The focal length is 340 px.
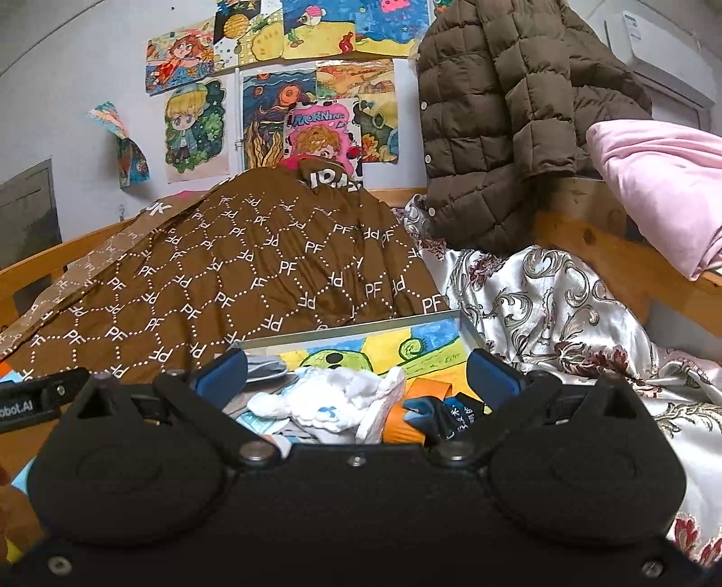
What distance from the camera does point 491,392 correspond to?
0.363 ft

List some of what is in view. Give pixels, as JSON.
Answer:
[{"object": "white fluffy cloth", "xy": [343, 401]}, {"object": "tray", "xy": [343, 336]}, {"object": "silver floral sheet", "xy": [555, 307]}, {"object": "pink pillow", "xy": [663, 181]}, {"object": "brown padded jacket", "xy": [501, 113]}]

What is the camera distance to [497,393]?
0.348 feet

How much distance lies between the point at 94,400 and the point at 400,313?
1.933 feet

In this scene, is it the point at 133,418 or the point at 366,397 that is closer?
the point at 133,418

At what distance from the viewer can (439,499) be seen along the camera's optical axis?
4.5 cm

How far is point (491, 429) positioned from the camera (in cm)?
6.5

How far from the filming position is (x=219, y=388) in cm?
10.6

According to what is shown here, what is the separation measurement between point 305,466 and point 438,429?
0.303 m

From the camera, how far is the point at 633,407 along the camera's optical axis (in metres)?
0.065

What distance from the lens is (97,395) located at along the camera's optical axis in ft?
0.224

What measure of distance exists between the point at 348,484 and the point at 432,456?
0.018 metres

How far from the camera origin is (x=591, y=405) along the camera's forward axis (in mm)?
69

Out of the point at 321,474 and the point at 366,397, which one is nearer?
the point at 321,474

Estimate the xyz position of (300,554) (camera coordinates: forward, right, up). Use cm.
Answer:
(3.5, -0.9, -3.7)

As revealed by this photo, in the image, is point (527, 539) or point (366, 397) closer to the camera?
point (527, 539)

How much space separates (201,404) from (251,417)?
33.9cm

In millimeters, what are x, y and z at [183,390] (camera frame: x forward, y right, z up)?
(77, -50, -27)
